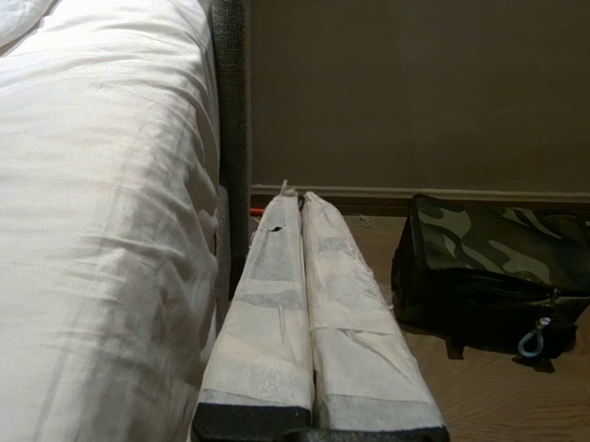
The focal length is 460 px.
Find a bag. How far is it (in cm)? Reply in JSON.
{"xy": [500, 276], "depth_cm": 75.2}
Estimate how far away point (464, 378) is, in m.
0.807
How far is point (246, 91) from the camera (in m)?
0.617
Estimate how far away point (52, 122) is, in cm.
32.9
